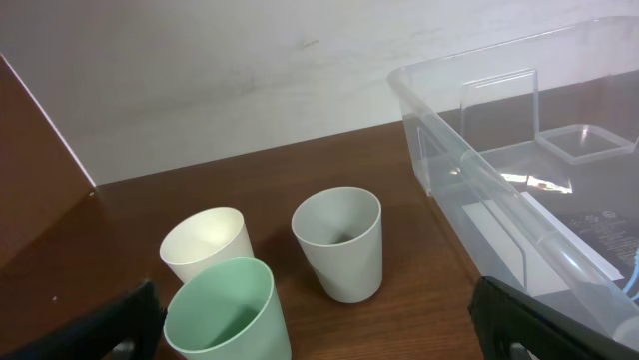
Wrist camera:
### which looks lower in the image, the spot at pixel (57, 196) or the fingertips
The fingertips

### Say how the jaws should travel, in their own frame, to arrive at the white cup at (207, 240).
Left 11.6 cm / down 12.9 cm / forward 20.1 cm

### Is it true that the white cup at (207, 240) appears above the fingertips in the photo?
Yes

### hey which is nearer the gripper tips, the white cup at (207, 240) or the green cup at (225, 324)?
Nearer: the green cup

